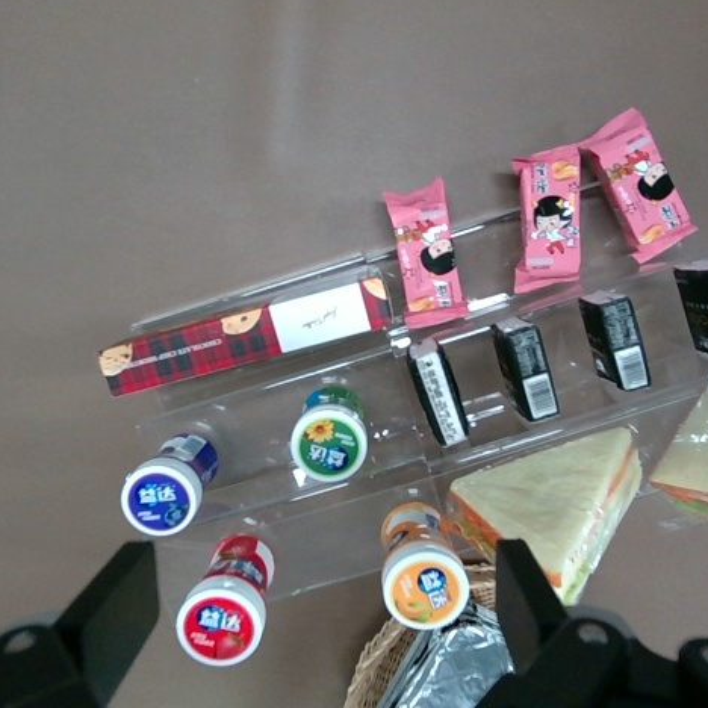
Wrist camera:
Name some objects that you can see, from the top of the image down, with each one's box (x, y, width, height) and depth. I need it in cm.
- pink snack packet: [579, 109, 117, 154], 49.4 cm
- pink snack packet: [513, 144, 68, 149], 49.5 cm
- pink snack packet: [383, 179, 86, 149], 50.0 cm
- red plaid box: [98, 275, 294, 121], 46.5 cm
- small black box: [579, 290, 72, 100], 43.5 cm
- small black box: [490, 316, 70, 106], 43.8 cm
- silver foil package: [407, 337, 62, 109], 44.1 cm
- wrapped sandwich: [449, 428, 192, 177], 38.2 cm
- orange labeled bottle: [381, 502, 88, 127], 36.9 cm
- wicker basket: [345, 563, 150, 145], 57.0 cm
- silver foil package: [378, 602, 135, 106], 57.2 cm

